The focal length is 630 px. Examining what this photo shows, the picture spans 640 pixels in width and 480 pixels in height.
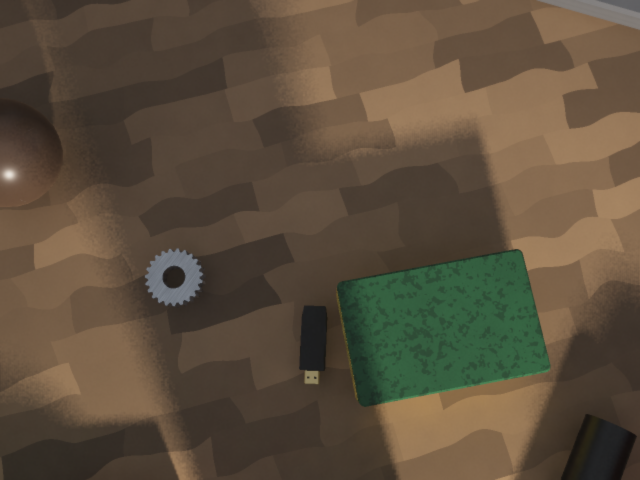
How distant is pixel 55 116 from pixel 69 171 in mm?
35

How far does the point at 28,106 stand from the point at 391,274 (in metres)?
0.21

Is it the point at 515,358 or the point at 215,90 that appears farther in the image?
the point at 215,90

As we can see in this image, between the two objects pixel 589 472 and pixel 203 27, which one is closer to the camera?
pixel 589 472

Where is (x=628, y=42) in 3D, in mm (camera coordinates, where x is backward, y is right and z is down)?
(-371, 182, -116)

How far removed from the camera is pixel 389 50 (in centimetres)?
37.1

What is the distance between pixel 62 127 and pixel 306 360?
0.636 ft

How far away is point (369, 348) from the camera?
0.31m

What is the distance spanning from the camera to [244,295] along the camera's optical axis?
346mm

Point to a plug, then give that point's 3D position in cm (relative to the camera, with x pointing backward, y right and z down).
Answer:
(313,343), at (-33.2, -0.3, 5.5)

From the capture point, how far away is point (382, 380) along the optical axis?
304mm

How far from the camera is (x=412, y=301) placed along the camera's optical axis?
1.019ft

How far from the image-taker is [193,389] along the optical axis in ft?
1.10

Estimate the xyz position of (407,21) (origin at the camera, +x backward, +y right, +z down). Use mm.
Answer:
(-375, 52, -130)

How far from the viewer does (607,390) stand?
1.101 feet

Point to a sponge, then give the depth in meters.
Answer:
(441, 327), 0.308 meters

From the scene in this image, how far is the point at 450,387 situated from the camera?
30.3 cm

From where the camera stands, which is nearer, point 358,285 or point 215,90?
point 358,285

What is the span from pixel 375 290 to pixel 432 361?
44 millimetres
